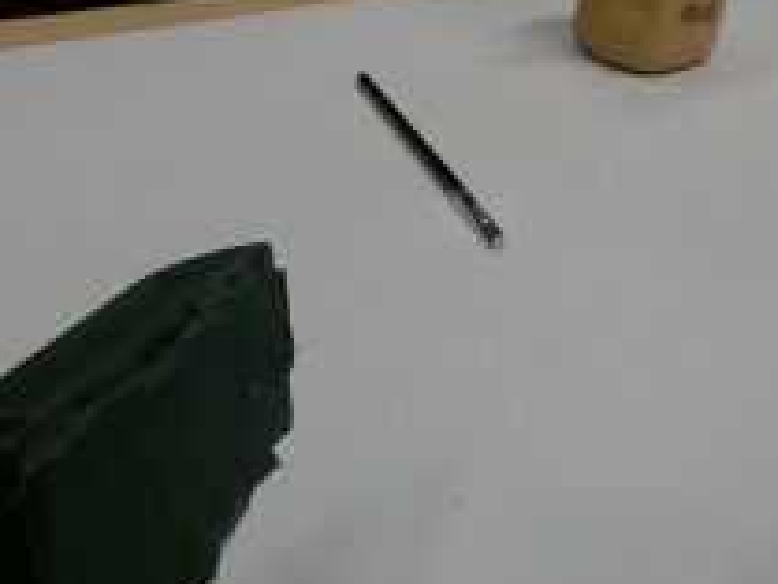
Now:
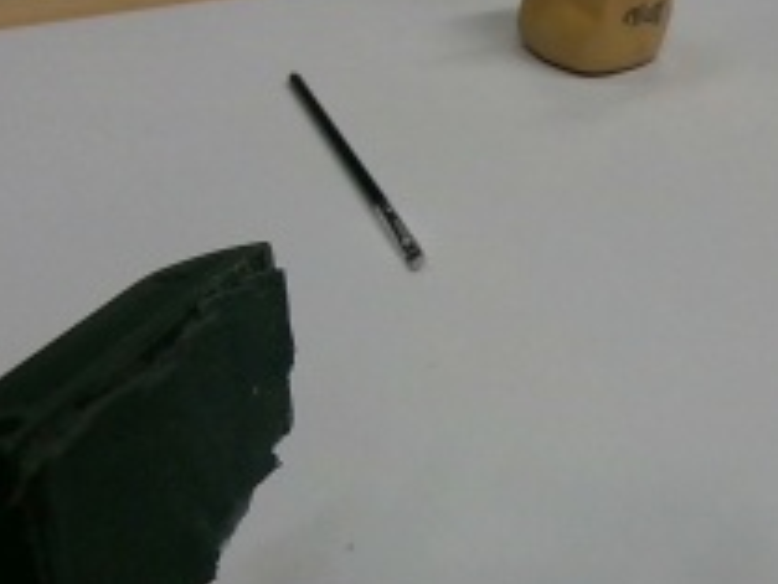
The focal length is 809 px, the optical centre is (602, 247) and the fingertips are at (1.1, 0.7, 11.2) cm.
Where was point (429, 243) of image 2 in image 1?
[508, 223]
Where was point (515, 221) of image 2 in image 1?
[586, 205]
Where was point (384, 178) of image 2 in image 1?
[457, 166]
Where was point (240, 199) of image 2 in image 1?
[315, 186]
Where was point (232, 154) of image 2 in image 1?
[307, 146]
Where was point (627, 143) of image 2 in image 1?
[688, 135]
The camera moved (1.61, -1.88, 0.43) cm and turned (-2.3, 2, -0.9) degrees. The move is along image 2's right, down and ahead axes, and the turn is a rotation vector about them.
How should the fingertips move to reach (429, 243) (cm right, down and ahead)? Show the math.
Same point in image 1: (508, 223)
Lens distortion: small
With the camera's turn undone = (508, 223) rotated by (2.3, -2, 0.9) degrees = (480, 189)
Shift in y = 189 - 243 = -54 px
Pixels from centre = 189 - 247 = -58 px
Depth = (focal length * move down - pixels from centre * move ahead) / shift = (809 * (-1.88) - (-58) * 0.43) / (-54) = (-1520.92 - (-24.94)) / (-54) = -1495.98 / (-54) = 27.7 cm
Right of the camera = (x - centre x) * depth / focal length = (429 - 602) * 27.7 / 809 = -5.9 cm
Down from the camera = (y - centre y) * depth / focal length = (243 - 247) * 27.7 / 809 = -0.1 cm
Offset = (right, down, depth) - fingertips = (-5.9, -0.1, 27.7) - (1.1, 0.7, 11.2) = (-7.0, -0.8, 16.5) cm
Is that point where the fingertips would close? no
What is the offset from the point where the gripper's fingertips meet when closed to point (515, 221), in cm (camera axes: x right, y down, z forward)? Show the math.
Same point in image 1: (586, 205)
Lens distortion: small
With the camera's turn undone = (586, 205) rotated by (2.3, -2, 0.9) degrees = (559, 172)
Shift in y = 172 - 221 = -49 px
Pixels from centre = 172 - 247 = -75 px
Depth = (focal length * move down - pixels from centre * move ahead) / shift = (809 * (-1.88) - (-75) * 0.43) / (-49) = (-1520.92 - (-32.25)) / (-49) = -1488.67 / (-49) = 30.4 cm
Right of the camera = (x - centre x) * depth / focal length = (515 - 602) * 30.4 / 809 = -3.3 cm
Down from the camera = (y - centre y) * depth / focal length = (221 - 247) * 30.4 / 809 = -1.0 cm
Offset = (right, down, depth) - fingertips = (-3.3, -1.0, 30.4) - (1.1, 0.7, 11.2) = (-4.4, -1.7, 19.2) cm
Is that point where the fingertips would close? no
